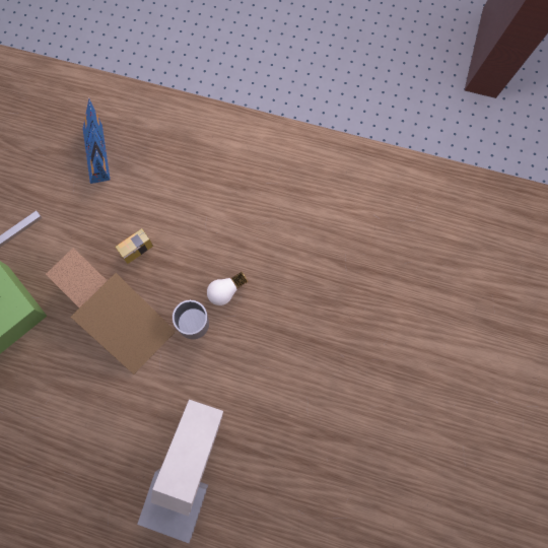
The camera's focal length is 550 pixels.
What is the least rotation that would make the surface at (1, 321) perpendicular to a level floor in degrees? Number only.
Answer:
90
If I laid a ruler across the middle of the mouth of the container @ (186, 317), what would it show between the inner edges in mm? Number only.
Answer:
57
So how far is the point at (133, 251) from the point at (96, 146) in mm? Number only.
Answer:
211
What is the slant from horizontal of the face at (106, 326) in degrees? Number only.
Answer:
34
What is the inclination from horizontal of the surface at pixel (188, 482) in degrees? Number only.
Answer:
33
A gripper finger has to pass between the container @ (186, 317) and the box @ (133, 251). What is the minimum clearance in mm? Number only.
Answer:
142
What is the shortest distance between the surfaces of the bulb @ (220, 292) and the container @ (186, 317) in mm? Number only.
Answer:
20
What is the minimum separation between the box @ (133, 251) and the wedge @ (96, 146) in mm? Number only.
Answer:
144
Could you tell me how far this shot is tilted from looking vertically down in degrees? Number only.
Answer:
15
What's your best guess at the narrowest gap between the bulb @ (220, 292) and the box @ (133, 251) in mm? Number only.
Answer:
141
